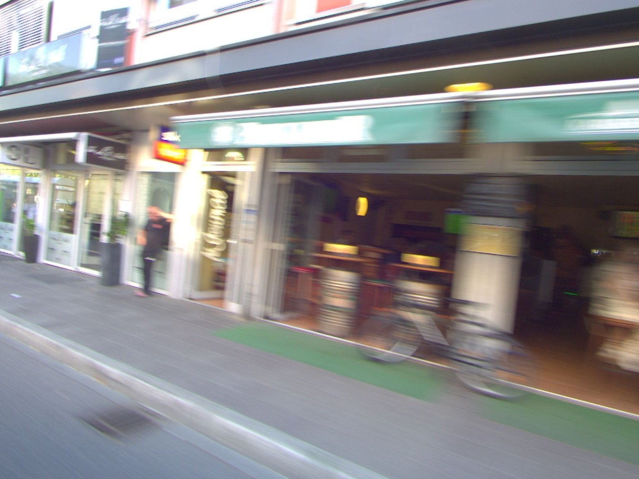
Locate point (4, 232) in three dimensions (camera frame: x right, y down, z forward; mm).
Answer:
(-8609, -198, 10461)

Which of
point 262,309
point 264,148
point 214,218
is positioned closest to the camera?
point 264,148

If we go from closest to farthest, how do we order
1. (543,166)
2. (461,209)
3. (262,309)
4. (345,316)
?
(543,166), (345,316), (262,309), (461,209)

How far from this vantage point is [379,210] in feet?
47.7

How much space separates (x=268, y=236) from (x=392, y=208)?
29.5 ft

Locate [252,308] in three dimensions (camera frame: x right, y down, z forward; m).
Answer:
(-1.04, 1.02, 6.01)

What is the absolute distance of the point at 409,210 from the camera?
14.0 meters

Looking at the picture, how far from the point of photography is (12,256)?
1000cm

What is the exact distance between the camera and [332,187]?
11.3m

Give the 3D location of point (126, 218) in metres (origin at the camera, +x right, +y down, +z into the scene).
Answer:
(-3.78, -0.40, 7.60)

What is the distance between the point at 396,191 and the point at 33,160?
31.5 ft

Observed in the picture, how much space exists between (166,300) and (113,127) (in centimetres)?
356

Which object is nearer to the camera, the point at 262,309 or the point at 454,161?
the point at 454,161

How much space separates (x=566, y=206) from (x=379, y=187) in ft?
17.5

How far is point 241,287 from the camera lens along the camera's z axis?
595cm

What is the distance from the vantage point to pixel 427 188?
10895mm

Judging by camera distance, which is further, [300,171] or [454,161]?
[300,171]

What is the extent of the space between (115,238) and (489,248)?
22.0 feet

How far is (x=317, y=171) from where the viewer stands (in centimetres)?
562

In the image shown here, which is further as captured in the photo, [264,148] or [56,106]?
[56,106]

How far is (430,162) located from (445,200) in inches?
345

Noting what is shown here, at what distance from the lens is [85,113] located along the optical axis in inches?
271

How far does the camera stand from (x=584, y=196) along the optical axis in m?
9.69
